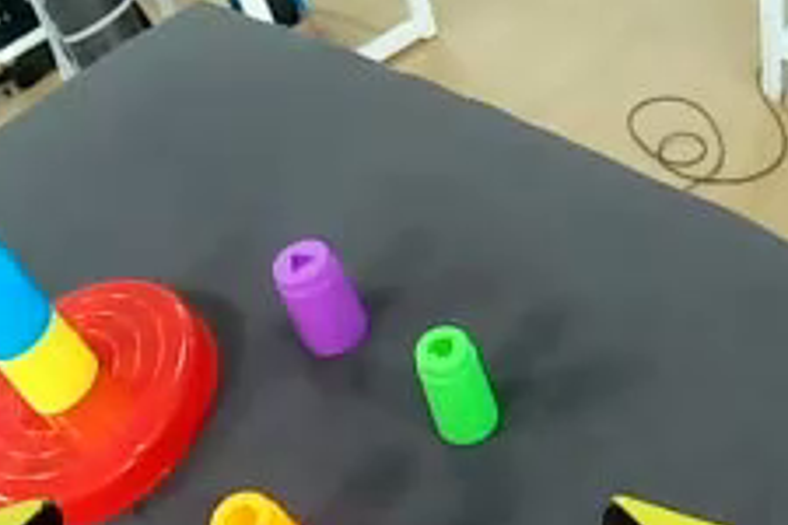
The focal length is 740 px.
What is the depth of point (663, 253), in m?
0.365
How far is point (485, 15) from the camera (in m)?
2.109
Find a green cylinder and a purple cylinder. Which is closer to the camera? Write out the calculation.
Green cylinder: pixel (464, 414), depth ≈ 31.2 cm
Purple cylinder: pixel (309, 278), depth ≈ 36.4 cm
Compare the depths: 31.2 < 36.4
Closer: green cylinder
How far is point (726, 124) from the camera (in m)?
1.445
